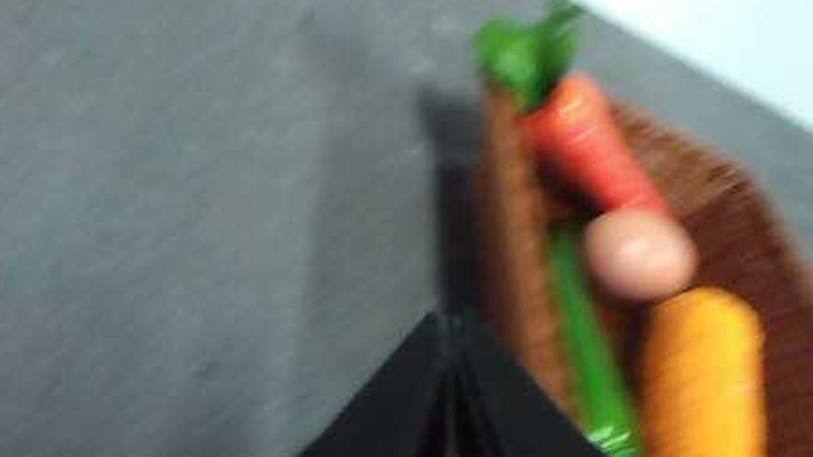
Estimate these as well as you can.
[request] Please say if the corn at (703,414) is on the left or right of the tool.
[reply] right
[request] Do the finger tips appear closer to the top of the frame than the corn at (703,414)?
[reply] yes
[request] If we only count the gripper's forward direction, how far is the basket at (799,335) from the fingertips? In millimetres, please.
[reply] 244
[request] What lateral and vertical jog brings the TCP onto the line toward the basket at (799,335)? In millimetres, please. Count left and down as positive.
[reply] (-172, 165)
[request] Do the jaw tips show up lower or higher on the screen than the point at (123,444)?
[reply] higher
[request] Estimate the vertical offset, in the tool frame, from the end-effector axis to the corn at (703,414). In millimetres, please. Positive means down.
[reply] 139
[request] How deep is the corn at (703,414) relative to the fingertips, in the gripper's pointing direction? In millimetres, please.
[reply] 153
